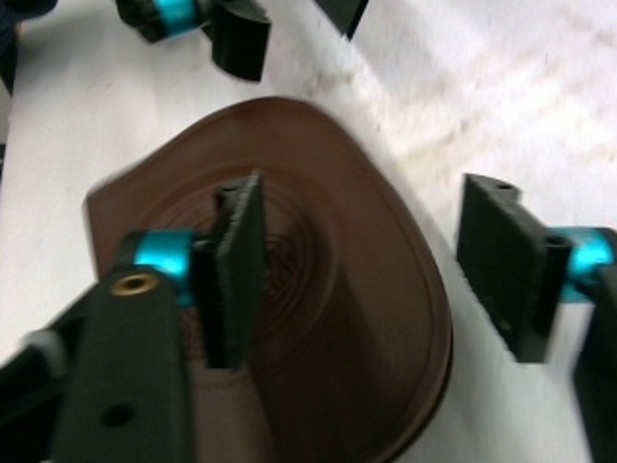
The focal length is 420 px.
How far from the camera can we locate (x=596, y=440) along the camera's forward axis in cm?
6.0

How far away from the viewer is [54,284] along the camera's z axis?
0.591 feet

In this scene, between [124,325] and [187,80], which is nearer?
[124,325]

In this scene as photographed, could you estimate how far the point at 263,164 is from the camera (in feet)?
0.376

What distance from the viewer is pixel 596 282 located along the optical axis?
0.065m

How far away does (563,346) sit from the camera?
98 mm

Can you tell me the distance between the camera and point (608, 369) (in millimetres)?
58

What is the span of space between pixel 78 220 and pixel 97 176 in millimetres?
24

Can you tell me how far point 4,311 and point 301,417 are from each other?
160 millimetres

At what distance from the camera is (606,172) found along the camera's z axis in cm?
11.4

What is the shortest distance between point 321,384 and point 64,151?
8.03 inches

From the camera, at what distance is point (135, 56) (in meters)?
0.245

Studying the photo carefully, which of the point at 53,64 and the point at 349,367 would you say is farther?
the point at 53,64

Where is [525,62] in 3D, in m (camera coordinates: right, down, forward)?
(0.076, -0.059, 0.142)

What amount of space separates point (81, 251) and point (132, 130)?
66 mm

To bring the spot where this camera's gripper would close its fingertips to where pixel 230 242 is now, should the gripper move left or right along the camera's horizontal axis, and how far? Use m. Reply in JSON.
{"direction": "left", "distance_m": 0.028}

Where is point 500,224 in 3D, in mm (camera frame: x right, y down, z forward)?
(37, -1, 78)

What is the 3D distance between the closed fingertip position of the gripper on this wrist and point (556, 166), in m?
0.065

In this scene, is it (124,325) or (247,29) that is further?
(247,29)

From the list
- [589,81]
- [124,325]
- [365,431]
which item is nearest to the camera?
[124,325]

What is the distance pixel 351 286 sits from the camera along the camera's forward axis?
0.093m

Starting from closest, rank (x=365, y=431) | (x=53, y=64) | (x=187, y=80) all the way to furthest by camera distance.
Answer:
(x=365, y=431) → (x=187, y=80) → (x=53, y=64)

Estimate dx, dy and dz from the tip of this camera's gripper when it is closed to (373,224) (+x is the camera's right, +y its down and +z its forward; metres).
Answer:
(0.001, -0.008, -0.015)

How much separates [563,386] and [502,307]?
1.43 inches

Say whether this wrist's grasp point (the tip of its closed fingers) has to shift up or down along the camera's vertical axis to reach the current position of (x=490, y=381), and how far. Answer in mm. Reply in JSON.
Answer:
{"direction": "down", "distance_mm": 31}

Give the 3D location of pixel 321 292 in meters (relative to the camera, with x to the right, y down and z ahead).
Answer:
(0.003, 0.014, 0.095)

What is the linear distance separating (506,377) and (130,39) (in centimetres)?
26.9
